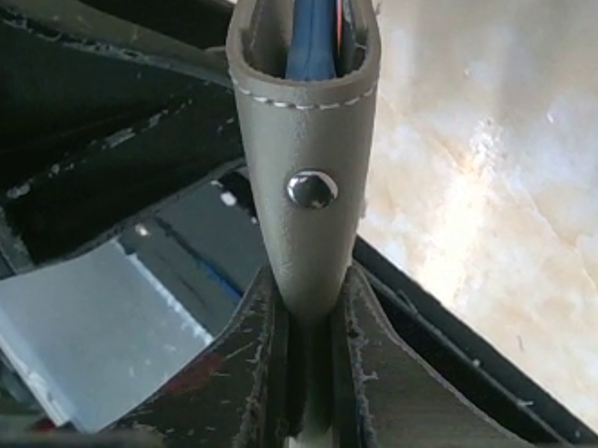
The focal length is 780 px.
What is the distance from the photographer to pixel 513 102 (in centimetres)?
22.6

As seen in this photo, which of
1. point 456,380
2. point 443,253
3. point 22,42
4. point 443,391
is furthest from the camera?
point 456,380

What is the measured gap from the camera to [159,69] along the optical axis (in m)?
0.178

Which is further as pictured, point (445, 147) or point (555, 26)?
point (445, 147)

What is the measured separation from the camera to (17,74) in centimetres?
16.7

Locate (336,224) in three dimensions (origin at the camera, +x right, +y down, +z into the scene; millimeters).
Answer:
(6, 0, 111)

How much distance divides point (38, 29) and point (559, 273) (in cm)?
16.9

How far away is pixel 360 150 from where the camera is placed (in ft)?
0.346

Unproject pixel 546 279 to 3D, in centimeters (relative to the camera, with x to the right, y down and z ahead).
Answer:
(7.9, 1.7, 24.8)

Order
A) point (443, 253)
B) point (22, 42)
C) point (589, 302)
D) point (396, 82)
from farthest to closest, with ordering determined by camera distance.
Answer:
point (443, 253)
point (396, 82)
point (589, 302)
point (22, 42)

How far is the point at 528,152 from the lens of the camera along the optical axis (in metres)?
0.231

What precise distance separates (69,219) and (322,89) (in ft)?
0.365

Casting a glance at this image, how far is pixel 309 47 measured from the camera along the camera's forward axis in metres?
0.117

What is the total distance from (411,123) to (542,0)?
7.1 centimetres

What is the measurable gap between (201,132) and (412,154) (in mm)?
102

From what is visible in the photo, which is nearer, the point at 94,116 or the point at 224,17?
the point at 94,116

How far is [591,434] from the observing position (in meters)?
0.266

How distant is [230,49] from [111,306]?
506 millimetres

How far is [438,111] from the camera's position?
25.3cm

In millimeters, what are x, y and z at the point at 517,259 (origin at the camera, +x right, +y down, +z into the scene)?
(72, 11, 255)

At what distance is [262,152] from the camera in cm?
10.6

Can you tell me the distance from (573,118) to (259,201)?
0.132 m
